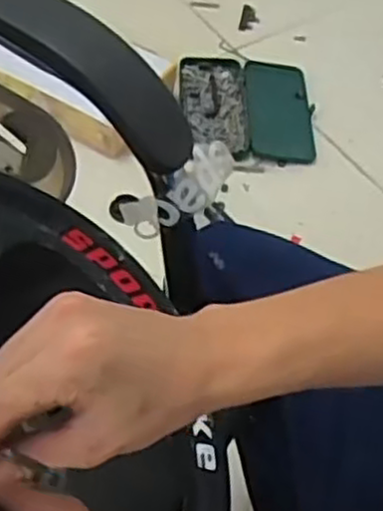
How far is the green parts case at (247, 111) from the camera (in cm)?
136.0
